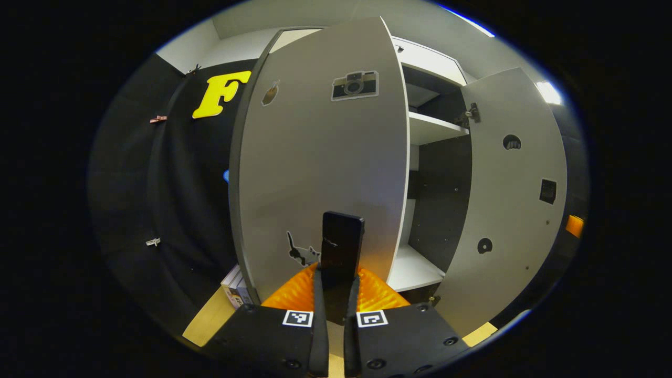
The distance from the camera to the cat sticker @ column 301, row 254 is 0.168 m.
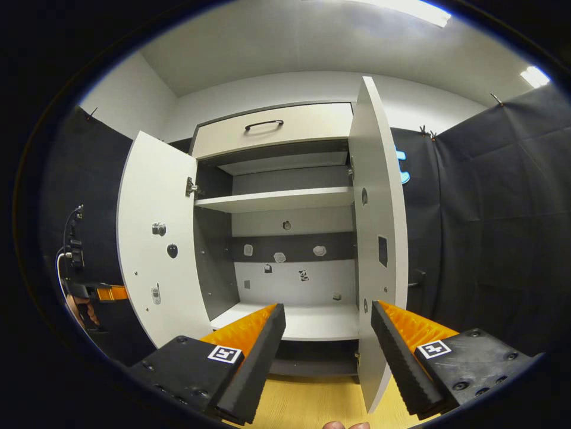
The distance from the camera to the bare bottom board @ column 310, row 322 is 0.436 m.
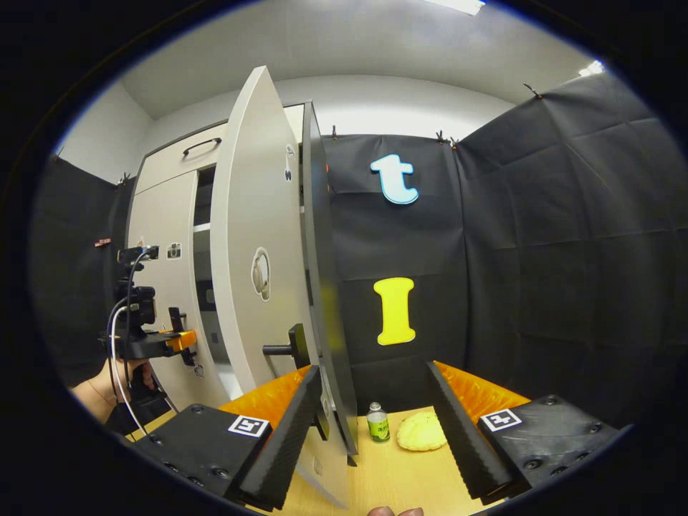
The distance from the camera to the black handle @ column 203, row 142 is 0.311 m.
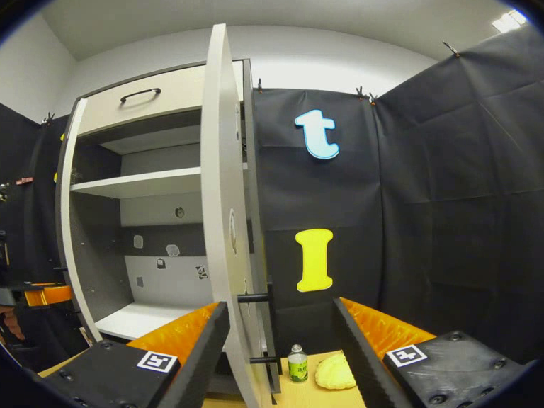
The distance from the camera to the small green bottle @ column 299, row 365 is 0.342 m.
